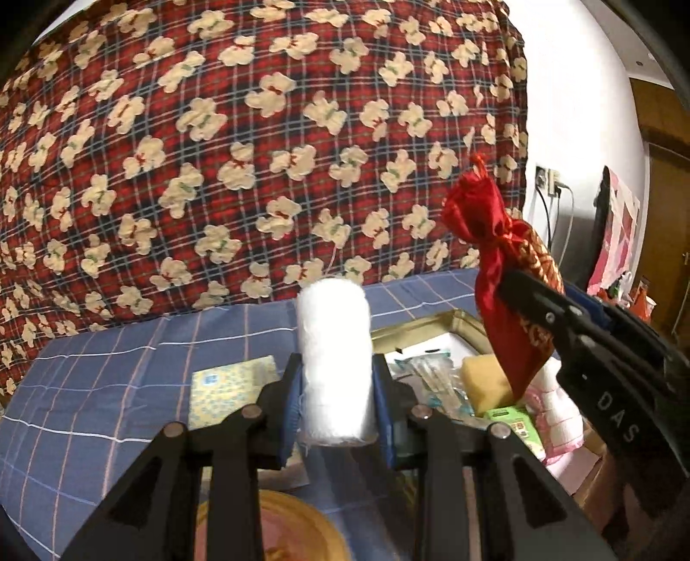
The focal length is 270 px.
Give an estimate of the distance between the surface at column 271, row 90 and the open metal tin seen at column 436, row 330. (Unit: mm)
433 millimeters
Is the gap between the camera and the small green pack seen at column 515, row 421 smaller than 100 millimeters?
no
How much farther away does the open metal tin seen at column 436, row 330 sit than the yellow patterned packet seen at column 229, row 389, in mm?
132 millimeters
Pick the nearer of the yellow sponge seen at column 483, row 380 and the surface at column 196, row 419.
the surface at column 196, row 419
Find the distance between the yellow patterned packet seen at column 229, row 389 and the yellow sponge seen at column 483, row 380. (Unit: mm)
248 millimeters
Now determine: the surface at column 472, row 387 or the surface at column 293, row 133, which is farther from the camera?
the surface at column 293, row 133
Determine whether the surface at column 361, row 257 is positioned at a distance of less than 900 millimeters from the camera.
yes
